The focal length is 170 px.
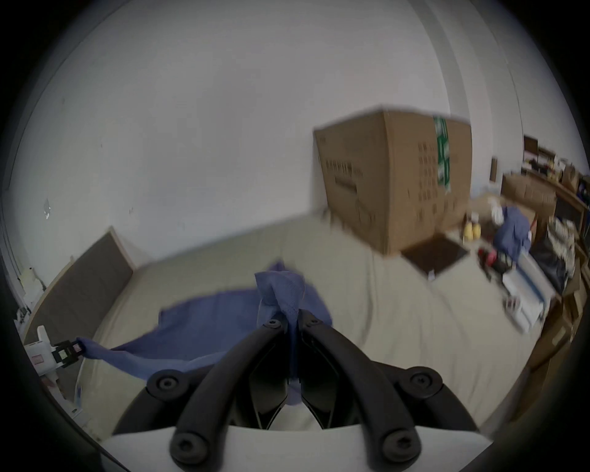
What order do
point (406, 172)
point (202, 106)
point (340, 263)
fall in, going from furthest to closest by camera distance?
point (202, 106) > point (340, 263) > point (406, 172)

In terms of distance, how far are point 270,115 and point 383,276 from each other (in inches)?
35.15

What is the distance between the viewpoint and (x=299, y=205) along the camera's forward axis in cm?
103.3

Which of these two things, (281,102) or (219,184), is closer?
(281,102)

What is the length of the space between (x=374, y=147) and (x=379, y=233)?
292 millimetres

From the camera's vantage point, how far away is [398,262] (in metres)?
0.513

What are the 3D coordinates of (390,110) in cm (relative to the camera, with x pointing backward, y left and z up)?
(-32.4, -24.1, 31.9)

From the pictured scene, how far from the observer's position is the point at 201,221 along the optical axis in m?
0.979

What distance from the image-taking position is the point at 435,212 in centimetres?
49.5

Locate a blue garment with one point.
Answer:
(511, 234)

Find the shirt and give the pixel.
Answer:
[281,293]

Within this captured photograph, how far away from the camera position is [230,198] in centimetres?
94.5

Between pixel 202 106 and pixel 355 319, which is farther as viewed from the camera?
pixel 202 106

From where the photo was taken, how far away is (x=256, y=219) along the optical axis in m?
1.037

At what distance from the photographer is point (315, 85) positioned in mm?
703

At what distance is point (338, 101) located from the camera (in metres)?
0.761

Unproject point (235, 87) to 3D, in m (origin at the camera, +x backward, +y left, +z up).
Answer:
(-0.652, 0.307, 0.767)

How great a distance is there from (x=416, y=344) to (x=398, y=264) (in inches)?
10.97

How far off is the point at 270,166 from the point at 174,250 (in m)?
0.838
